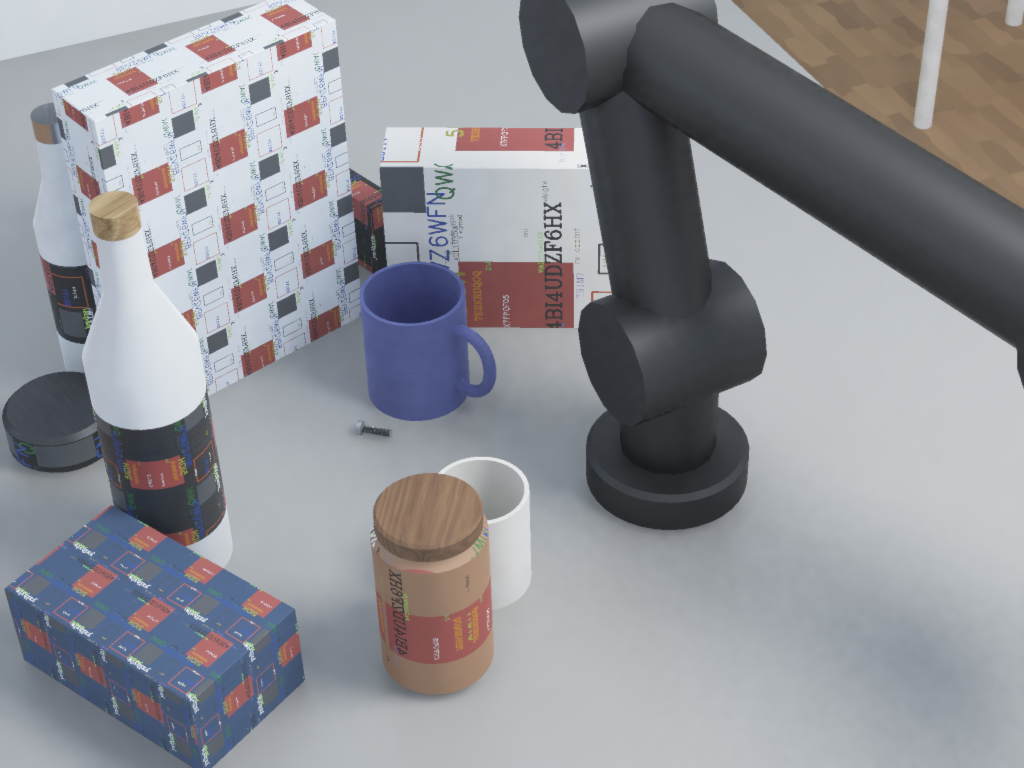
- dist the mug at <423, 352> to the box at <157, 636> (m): 0.33
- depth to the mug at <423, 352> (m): 1.43
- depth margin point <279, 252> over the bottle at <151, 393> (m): 0.25
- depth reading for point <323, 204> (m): 1.48
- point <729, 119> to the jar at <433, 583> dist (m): 0.34
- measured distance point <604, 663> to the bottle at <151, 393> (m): 0.35
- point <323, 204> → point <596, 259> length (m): 0.22
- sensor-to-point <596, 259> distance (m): 1.51
